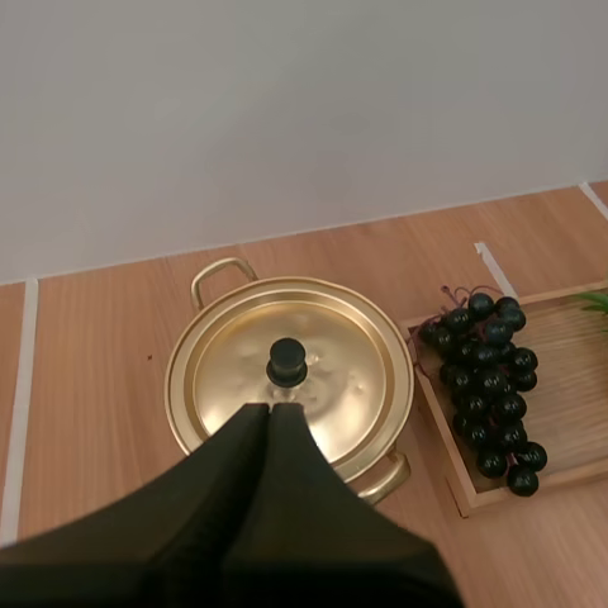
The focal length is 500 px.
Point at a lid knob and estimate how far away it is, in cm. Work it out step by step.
Location: (285, 360)
Endpoints: (286, 338), (286, 388)
Apparent size = 388 − 338 = 50 px
True size ≈ 3.4 cm
Depth = focal length × true size / apparent size = 500 × 3.4 / 50 = 34.0 cm
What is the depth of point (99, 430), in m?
0.39
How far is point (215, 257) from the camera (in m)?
0.50
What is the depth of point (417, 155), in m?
0.48
